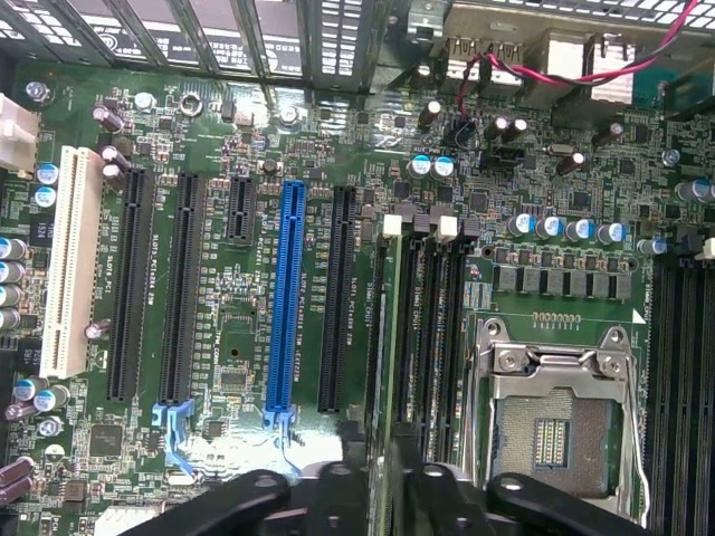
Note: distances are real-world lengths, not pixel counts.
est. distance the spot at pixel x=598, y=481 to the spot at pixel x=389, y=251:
134 millimeters
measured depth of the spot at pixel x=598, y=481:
187 millimeters
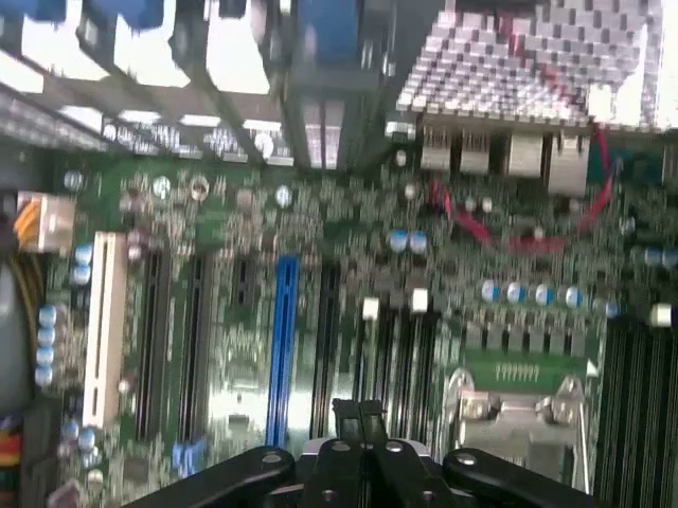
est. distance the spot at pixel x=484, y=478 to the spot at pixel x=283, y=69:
100 millimeters
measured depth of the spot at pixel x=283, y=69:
95 millimeters
